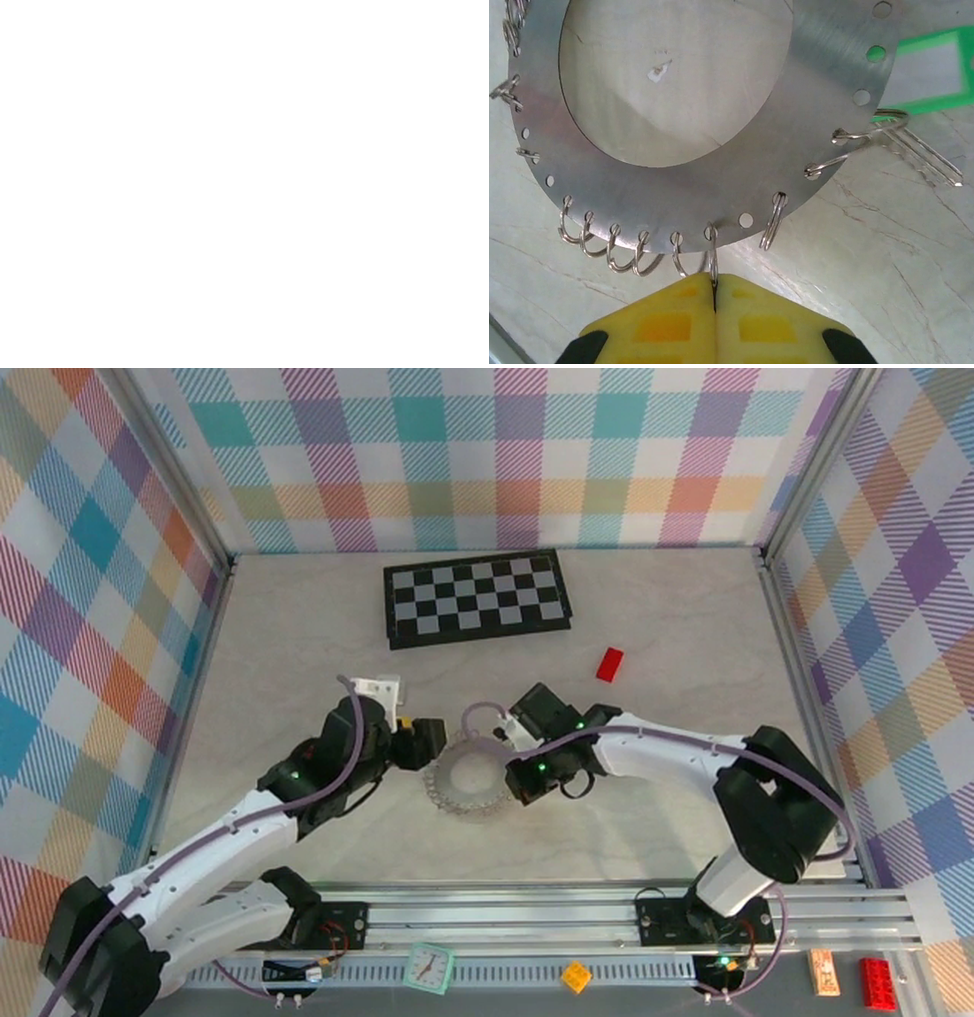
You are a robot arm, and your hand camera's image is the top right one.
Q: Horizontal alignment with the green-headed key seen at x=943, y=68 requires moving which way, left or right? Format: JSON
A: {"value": "right"}
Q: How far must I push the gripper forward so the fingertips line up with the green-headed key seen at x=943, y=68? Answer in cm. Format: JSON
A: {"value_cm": 3.5}
